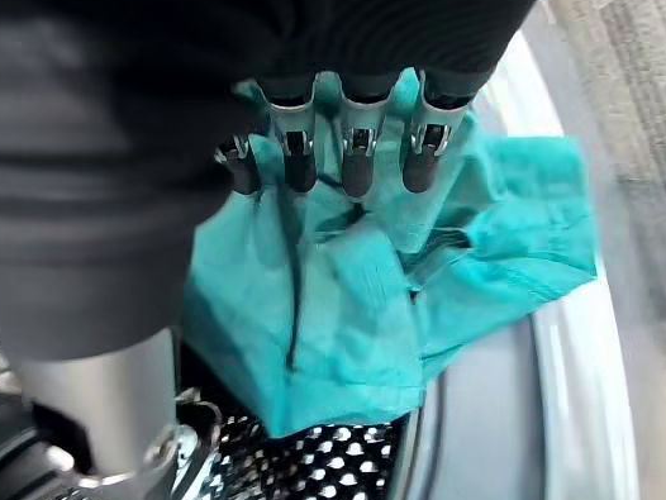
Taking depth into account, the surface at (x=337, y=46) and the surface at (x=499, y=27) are 30 millimetres apart.
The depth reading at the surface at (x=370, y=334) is 166 millimetres.
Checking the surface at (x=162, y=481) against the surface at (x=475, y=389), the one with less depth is the surface at (x=162, y=481).
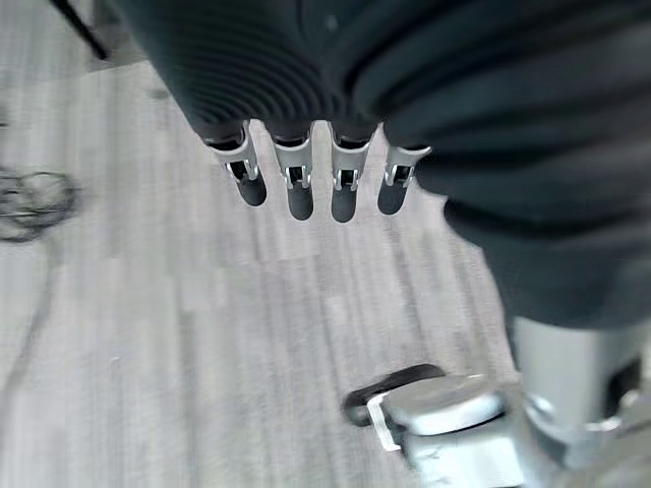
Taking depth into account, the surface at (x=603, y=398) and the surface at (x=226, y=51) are 159 millimetres apart.
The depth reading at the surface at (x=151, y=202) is 613 millimetres.
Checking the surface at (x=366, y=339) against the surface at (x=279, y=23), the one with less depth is the surface at (x=279, y=23).
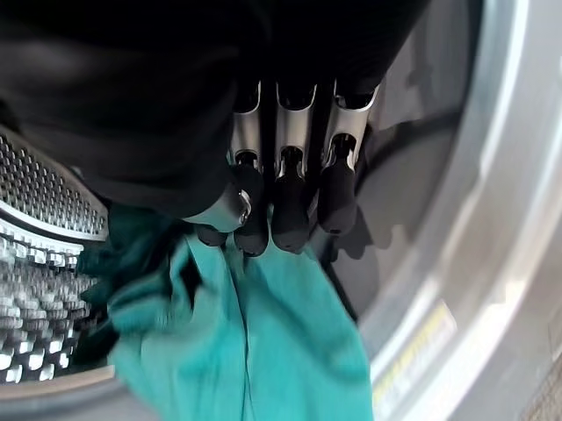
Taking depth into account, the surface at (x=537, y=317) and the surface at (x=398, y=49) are 154 millimetres apart.
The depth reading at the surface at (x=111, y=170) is 60 millimetres.
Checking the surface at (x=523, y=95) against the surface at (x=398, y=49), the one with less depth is the surface at (x=398, y=49).
